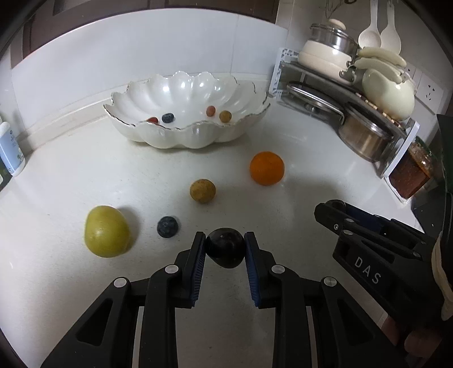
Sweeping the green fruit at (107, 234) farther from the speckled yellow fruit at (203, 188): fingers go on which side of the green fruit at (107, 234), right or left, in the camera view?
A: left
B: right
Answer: B
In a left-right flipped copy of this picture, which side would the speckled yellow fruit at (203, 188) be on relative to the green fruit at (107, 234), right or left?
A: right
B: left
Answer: B
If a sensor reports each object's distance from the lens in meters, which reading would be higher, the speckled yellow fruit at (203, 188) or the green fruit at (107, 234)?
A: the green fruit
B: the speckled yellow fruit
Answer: B
